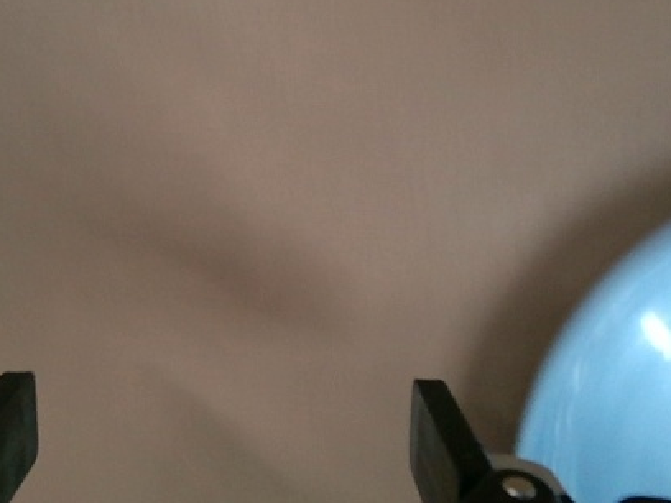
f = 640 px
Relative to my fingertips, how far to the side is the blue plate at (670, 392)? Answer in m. right 0.144 meters
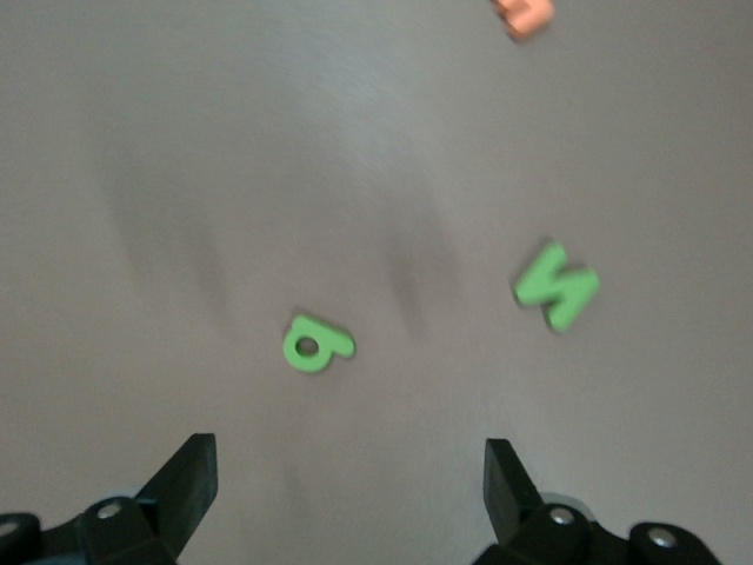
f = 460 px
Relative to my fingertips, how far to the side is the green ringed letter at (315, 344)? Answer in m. left 0.022 meters
